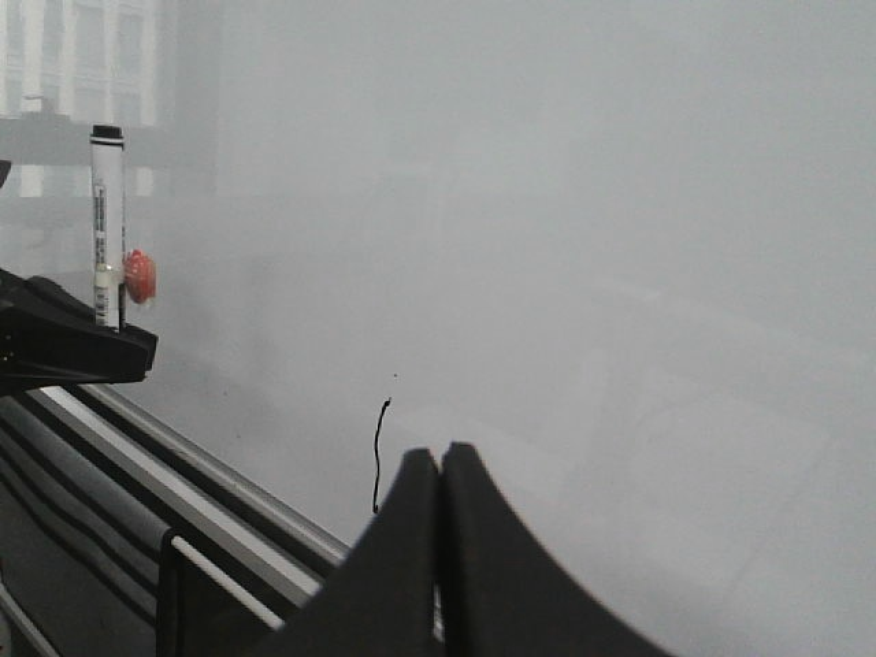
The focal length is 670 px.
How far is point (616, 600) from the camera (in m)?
0.35
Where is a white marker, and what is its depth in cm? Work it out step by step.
Location: (107, 144)
Edge pixels: (107, 126), (107, 326)
Size in pixels = 326 − 126 = 200 px
True size ≈ 10.2 cm
Depth = focal length × true size / size in pixels = 670 × 10.2 / 200 = 34.2 cm
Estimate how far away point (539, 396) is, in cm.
36.1
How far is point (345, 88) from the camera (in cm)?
41.3
